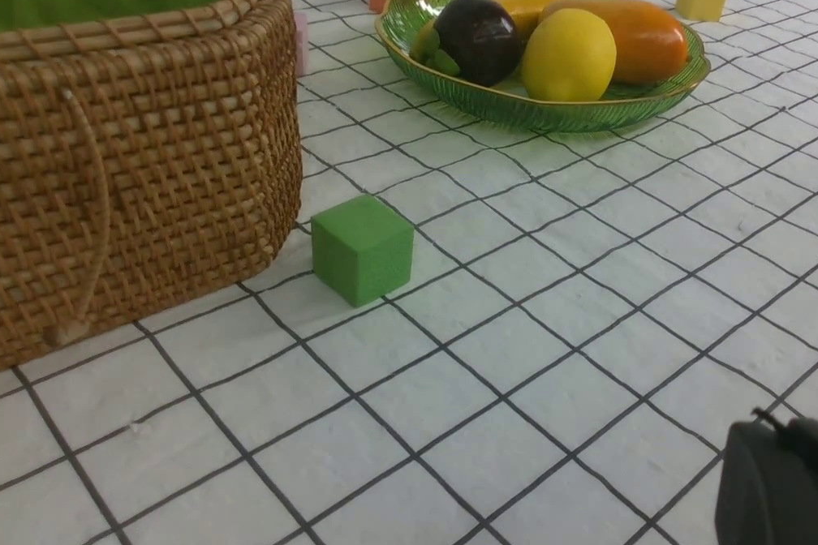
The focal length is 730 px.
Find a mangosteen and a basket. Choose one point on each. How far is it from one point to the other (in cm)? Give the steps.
Mangosteen: at (468, 44), depth ≈ 51.7 cm
Basket: at (132, 139), depth ≈ 27.9 cm
Gap across the image ≈ 16.7 cm
Depth gap = 51.7 - 27.9 = 23.8 cm
Straight-line distance = sqrt(gap across the image^2 + depth gap^2) = sqrt(16.7^2 + 23.8^2) = 29.1 cm
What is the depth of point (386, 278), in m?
0.360
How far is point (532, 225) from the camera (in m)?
0.430
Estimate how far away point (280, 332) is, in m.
0.335
